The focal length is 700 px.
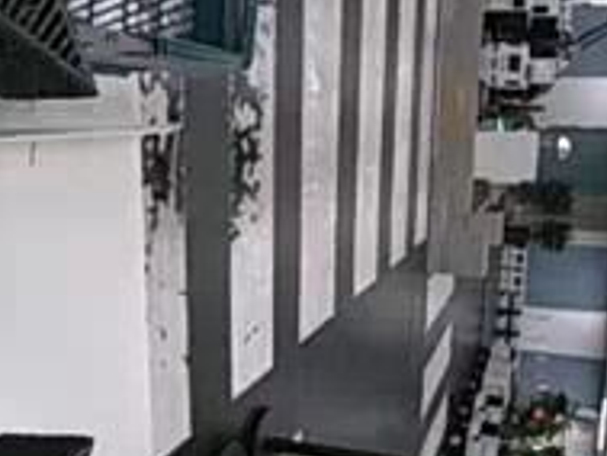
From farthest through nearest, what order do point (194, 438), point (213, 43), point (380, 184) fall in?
point (380, 184), point (194, 438), point (213, 43)

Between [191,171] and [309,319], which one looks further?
[309,319]

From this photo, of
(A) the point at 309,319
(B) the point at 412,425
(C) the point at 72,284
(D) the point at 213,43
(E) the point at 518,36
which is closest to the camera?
(D) the point at 213,43

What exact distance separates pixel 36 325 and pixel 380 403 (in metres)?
4.816

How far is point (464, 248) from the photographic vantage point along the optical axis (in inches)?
264.56

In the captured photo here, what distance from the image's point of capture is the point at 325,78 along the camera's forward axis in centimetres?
344.6

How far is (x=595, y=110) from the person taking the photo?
12673 millimetres

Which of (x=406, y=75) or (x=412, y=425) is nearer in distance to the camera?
(x=406, y=75)

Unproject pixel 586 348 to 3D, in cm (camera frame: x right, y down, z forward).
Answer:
(551.3, 234.9, 1318.4)

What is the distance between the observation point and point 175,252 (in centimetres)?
218.6

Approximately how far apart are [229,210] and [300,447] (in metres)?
1.082

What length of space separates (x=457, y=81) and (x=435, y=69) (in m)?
0.999

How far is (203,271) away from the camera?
2.375 m

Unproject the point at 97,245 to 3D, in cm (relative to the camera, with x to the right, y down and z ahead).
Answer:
(-17.1, 1.5, 59.1)

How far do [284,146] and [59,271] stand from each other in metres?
2.473

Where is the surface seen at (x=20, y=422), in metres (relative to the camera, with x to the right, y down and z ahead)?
(-0.207, 0.144, 0.515)

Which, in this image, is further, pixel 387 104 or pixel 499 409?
pixel 499 409

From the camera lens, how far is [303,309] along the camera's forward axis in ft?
11.049

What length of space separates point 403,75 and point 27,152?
15.432ft

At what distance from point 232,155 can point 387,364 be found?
10.360 ft

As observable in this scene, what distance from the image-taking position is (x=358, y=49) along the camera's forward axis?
3.926 meters

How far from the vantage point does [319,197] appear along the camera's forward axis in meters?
3.460

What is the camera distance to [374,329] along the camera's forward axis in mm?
4730
